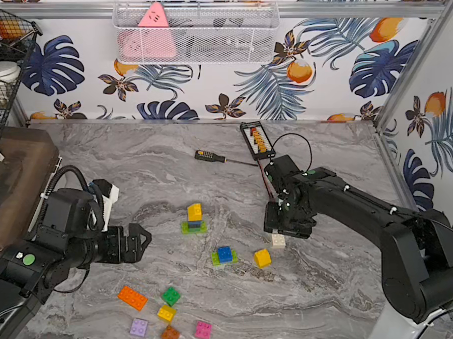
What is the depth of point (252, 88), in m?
1.17
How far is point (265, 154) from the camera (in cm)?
113.3
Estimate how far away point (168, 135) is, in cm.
119.7
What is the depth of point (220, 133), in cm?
120.8
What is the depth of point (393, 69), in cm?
111.1
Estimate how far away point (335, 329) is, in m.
0.83
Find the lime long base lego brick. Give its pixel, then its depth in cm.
(192, 226), 98.4 cm
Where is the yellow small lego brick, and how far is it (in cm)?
(195, 213), 91.7 cm
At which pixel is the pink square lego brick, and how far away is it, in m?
(203, 330), 0.817 m
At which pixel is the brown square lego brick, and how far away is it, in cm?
(170, 335), 81.3 cm
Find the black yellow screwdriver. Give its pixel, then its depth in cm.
(211, 156), 111.5 cm
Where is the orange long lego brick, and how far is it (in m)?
(138, 301), 0.862 m
